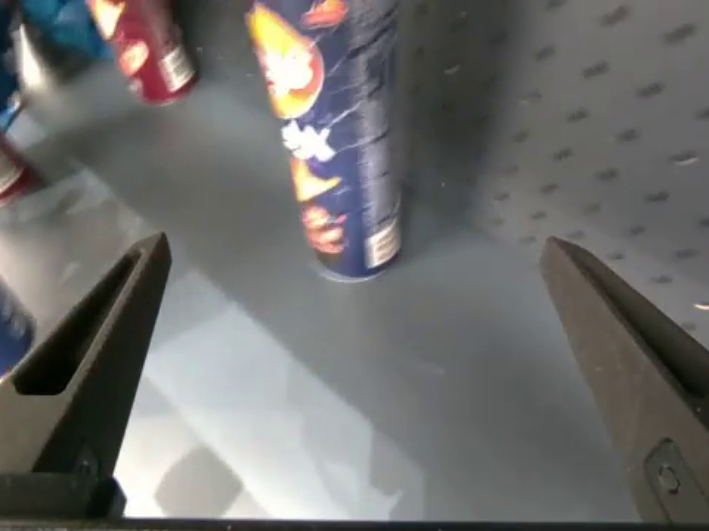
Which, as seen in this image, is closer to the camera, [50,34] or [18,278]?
[18,278]

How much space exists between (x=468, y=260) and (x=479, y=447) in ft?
0.41

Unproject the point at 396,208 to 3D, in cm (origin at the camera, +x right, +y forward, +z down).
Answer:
(2.5, 29.5, -3.5)

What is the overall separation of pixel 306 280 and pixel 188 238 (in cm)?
10.5

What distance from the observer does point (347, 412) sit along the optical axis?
287 millimetres

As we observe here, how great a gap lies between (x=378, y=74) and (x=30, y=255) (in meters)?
0.32

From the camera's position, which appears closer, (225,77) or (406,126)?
(406,126)

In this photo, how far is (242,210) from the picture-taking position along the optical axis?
0.38 meters

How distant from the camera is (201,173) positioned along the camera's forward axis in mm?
404

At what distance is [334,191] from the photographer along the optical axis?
259mm

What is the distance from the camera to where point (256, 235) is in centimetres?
36.4

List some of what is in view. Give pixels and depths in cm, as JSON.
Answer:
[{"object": "can", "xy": [349, 134], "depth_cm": 22.8}]

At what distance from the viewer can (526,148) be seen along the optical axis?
0.28m

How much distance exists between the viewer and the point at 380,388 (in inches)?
11.56

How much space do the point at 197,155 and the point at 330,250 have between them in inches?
7.28

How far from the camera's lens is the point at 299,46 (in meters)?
0.19

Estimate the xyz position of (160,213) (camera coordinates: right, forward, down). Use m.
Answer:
(-0.159, 0.384, -0.043)

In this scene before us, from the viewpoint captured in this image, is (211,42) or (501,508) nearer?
(501,508)
